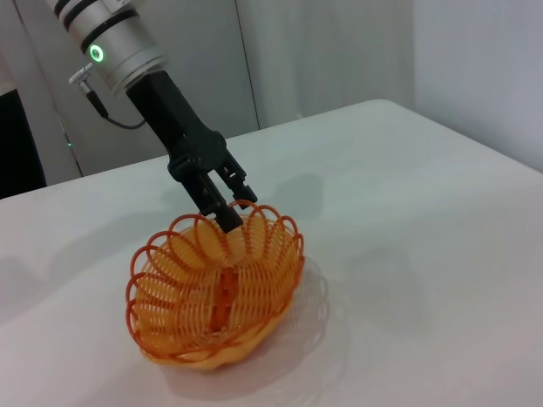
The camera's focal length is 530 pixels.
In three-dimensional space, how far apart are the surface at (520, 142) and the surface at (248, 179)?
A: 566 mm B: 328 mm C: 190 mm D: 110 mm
B: 328 mm
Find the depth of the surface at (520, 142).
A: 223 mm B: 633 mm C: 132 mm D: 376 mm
B: 633 mm
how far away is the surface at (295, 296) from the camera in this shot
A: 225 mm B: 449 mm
B: 449 mm
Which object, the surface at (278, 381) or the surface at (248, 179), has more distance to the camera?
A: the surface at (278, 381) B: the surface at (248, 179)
B: the surface at (248, 179)
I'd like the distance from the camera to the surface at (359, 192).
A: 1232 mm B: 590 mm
B: 590 mm
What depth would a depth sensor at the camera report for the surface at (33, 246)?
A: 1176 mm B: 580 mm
B: 580 mm
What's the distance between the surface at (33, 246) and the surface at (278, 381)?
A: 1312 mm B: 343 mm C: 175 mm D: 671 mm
B: 343 mm
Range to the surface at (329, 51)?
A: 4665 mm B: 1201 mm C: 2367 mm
B: 1201 mm
